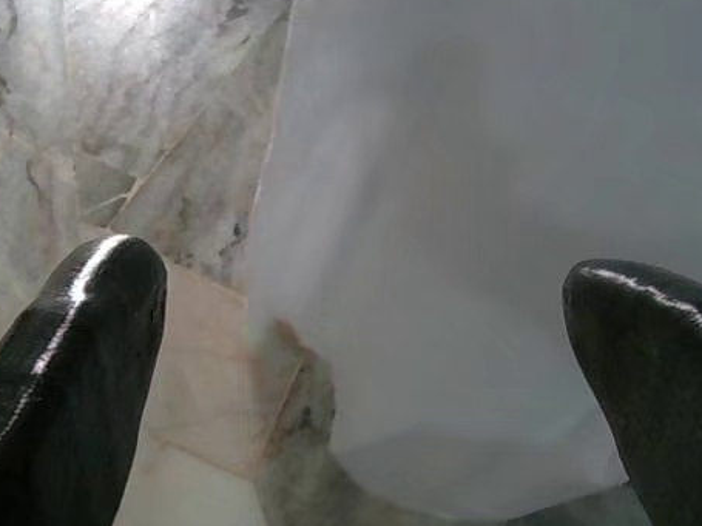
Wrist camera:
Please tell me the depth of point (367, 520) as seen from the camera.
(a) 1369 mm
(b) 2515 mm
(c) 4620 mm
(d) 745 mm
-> (d)
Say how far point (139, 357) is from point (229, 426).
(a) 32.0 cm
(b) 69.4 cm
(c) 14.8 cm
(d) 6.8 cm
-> (b)
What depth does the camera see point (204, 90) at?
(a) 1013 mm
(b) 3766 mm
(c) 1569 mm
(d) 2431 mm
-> (a)
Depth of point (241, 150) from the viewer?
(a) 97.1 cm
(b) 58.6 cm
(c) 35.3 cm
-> (a)
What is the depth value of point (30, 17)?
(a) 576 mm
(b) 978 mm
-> (b)
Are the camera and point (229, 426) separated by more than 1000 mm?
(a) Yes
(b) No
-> (b)
